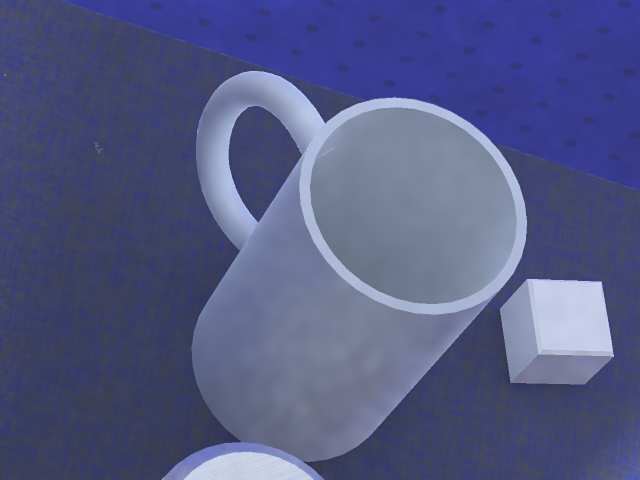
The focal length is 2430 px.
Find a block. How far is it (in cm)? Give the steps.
Location: (556, 332)
Edges: (503, 332), (609, 332)
Size in the image = 609 - 503 = 106 px
Real size ~ 3.5 cm
Distance from the camera = focal length * real size / size in the image = 2430 * 3.5 / 106 = 80.2 cm
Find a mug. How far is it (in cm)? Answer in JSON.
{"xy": [389, 225], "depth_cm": 72.5}
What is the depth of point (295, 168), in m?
0.66
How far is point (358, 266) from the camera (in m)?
0.75
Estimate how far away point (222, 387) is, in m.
0.72
